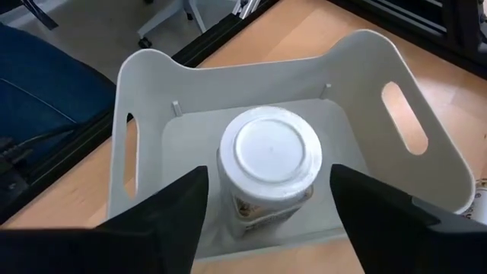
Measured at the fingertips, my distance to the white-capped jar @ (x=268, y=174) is 0.4 inches.
